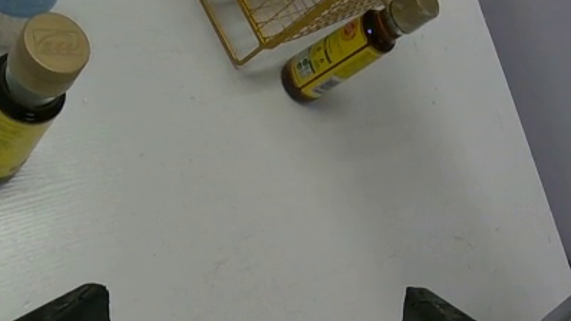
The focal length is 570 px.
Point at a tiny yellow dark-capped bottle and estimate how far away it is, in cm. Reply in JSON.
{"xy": [362, 40], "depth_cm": 44.3}
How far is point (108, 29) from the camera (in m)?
0.419
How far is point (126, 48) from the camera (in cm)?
42.5
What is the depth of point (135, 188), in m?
0.407
